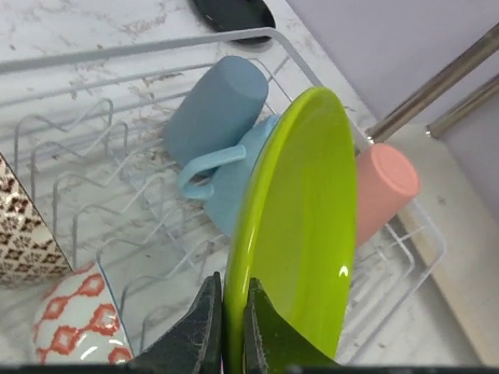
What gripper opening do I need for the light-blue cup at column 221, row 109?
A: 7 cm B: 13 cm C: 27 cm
A
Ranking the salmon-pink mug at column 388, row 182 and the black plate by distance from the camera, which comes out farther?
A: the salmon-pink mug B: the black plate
B
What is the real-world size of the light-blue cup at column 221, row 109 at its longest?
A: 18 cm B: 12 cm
B
